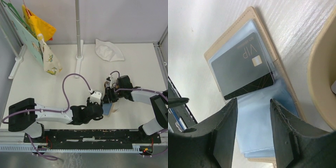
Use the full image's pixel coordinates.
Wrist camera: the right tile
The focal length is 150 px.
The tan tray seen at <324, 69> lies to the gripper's right.
